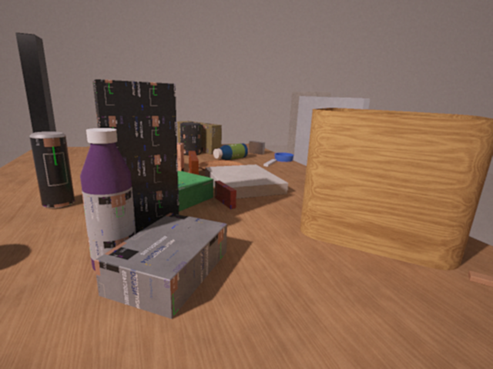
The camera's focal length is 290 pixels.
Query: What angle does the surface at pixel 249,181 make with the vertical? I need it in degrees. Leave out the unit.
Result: 90
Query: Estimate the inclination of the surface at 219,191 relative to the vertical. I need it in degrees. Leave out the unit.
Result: 0
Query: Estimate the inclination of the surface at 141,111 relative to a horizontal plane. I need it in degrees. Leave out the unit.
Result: 90
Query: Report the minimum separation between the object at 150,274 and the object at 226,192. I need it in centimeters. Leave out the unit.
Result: 15
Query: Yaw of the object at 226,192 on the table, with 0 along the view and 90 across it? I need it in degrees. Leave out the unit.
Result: 31
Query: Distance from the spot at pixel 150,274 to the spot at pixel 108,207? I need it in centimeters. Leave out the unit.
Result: 10
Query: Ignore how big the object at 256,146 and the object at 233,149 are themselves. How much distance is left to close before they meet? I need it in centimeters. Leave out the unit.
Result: 8
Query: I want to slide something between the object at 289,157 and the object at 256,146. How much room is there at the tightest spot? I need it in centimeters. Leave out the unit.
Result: 7
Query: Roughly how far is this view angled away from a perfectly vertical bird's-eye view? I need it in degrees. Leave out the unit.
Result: 73
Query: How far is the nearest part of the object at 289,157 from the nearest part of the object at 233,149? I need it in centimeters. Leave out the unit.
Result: 9
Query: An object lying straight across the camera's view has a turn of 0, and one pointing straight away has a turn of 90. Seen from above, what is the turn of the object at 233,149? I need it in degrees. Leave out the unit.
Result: 42
